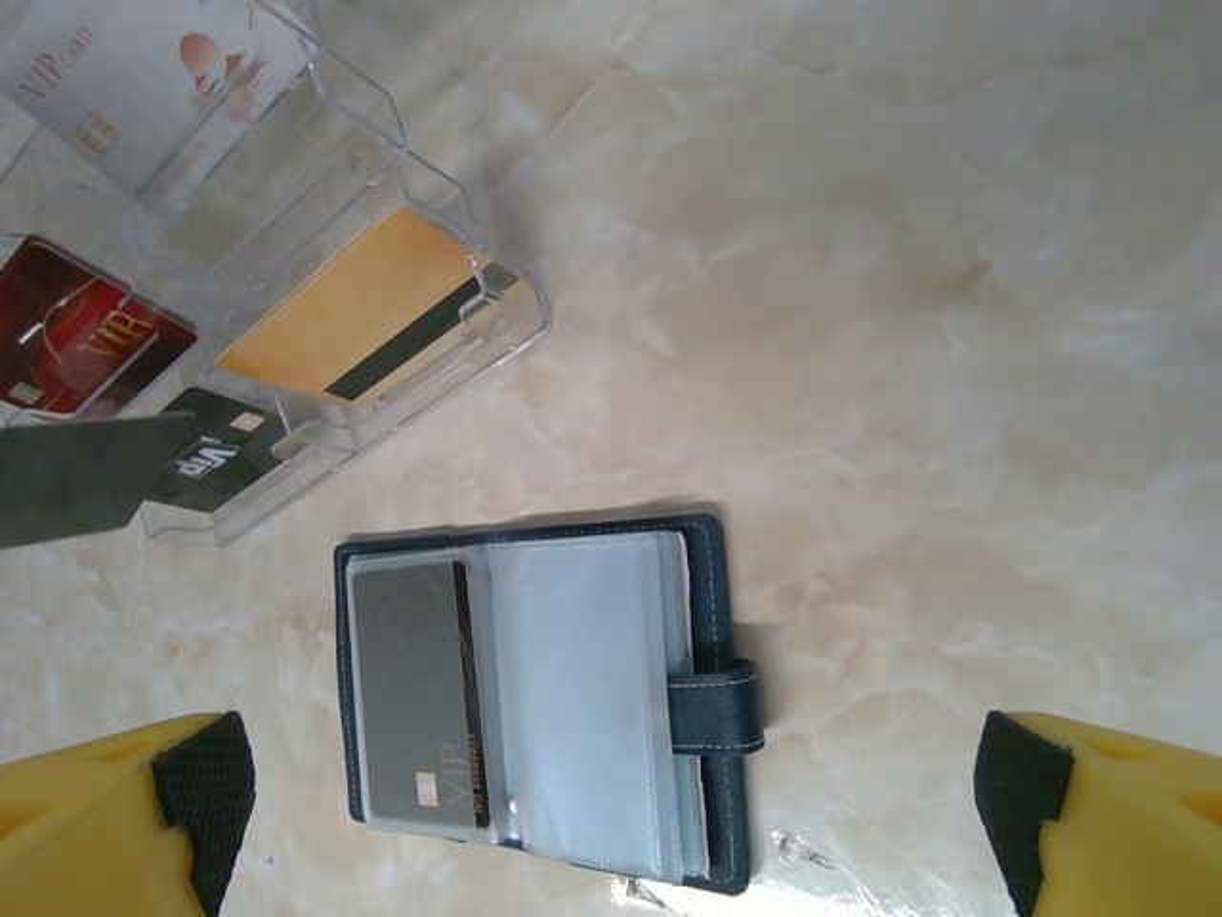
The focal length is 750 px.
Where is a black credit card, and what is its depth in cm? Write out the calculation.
Pixel: (417, 679)
Endpoints: (407, 567), (429, 822)
Size in pixels = √((429 - 407)² + (822 - 567)²) = 256 px
Physical size ≈ 8.6 cm
Distance = focal length · physical size / size in pixels = 750 · 8.6 / 256 = 25.2 cm
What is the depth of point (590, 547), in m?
0.22
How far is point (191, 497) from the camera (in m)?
0.32
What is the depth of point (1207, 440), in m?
0.16
